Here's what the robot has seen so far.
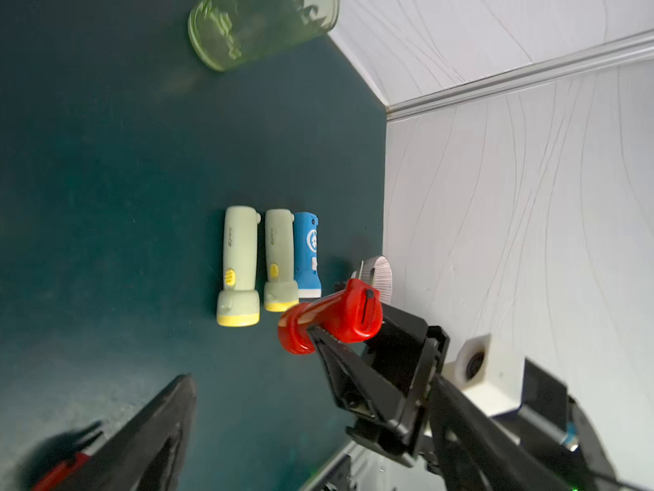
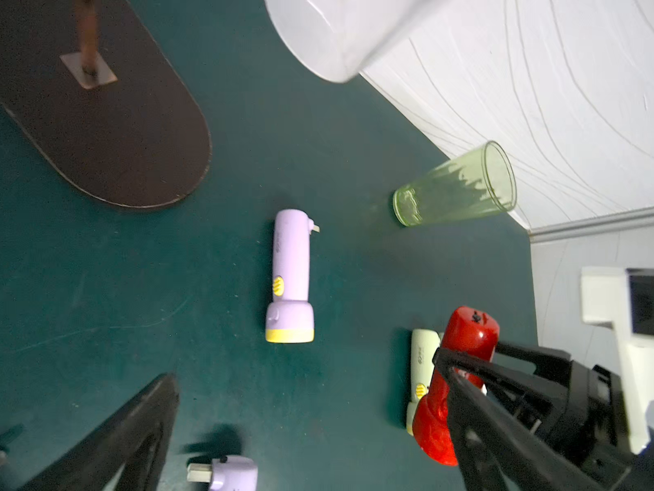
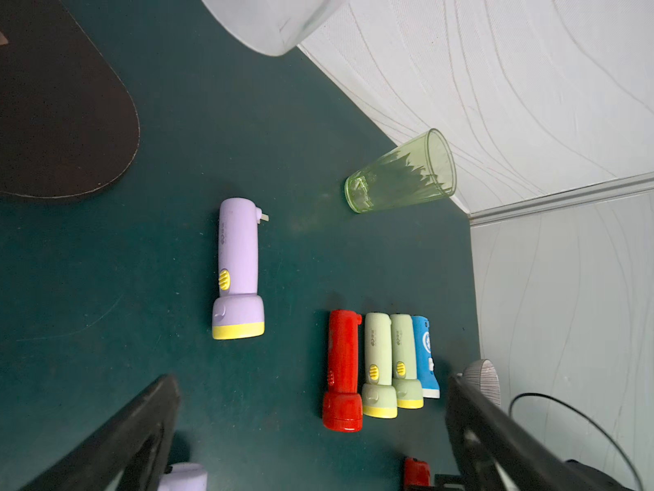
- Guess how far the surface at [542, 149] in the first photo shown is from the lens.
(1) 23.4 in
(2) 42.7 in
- (1) 23.4 in
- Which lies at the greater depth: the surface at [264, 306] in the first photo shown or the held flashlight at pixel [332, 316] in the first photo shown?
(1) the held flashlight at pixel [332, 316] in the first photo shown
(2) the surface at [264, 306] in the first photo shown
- (2) the surface at [264, 306] in the first photo shown
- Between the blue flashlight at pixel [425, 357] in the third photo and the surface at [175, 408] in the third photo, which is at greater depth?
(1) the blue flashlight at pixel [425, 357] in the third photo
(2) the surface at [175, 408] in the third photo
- (1) the blue flashlight at pixel [425, 357] in the third photo
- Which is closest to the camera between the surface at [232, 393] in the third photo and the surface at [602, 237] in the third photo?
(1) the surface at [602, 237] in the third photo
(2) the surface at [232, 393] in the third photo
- (2) the surface at [232, 393] in the third photo
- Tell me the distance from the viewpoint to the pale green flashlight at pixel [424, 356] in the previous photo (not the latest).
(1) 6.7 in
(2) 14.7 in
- (2) 14.7 in
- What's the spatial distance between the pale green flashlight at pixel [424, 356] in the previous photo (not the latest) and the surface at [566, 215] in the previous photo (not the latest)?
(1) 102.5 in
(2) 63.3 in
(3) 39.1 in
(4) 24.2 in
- (4) 24.2 in
